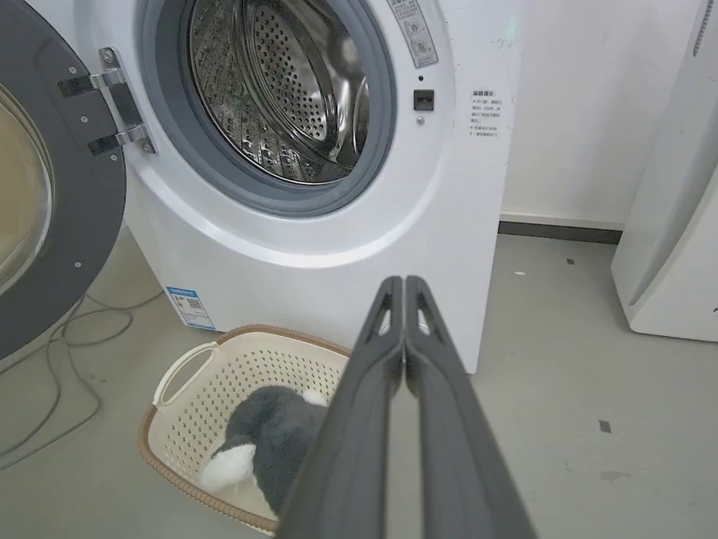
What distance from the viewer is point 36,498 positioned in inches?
23.10

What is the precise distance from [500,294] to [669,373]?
0.347 meters

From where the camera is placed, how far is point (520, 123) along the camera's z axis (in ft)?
2.653

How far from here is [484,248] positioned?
462mm

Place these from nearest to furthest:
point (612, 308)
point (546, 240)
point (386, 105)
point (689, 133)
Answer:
1. point (386, 105)
2. point (689, 133)
3. point (612, 308)
4. point (546, 240)

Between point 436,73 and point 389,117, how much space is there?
0.229 ft

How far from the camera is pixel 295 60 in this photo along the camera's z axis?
2.426 feet

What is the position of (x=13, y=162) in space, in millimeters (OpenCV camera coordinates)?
(-387, -120, 433)

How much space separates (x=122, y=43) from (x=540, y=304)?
84.6cm

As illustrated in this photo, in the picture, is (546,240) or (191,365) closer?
(191,365)

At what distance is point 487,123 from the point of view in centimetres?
36.9

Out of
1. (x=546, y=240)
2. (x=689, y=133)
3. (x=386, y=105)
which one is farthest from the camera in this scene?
(x=546, y=240)

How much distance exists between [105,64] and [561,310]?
0.888 meters

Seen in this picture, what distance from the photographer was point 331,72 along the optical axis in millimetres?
761

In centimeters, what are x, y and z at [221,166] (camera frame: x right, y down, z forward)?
(-20.3, -15.3, 56.4)

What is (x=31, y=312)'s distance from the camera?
0.497 meters

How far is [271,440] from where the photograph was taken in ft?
1.585

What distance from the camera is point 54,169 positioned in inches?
18.13

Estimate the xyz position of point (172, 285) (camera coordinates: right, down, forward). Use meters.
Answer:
(-0.351, 0.030, 0.729)

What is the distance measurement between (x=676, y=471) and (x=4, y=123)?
0.969 metres

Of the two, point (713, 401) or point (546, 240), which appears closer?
point (713, 401)

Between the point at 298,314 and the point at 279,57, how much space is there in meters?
0.498
